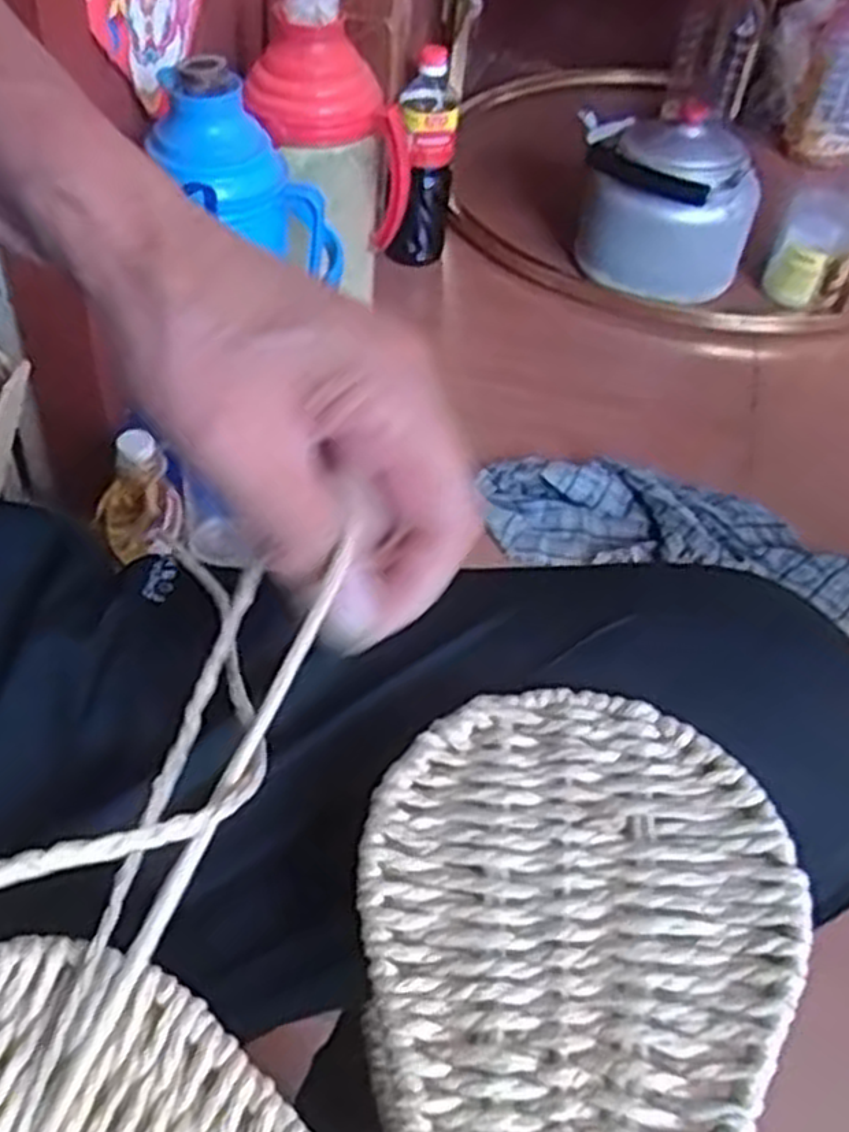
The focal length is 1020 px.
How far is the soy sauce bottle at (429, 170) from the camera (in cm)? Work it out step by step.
Edges: (433, 44), (416, 268)
True size ~ 29.2 cm
Apparent size = sqrt((433 - 416)**2 + (268 - 44)**2) = 225 px
Distance from the camera = focal length * true size / apparent size = 1020 * 29.2 / 225 = 132.4 cm
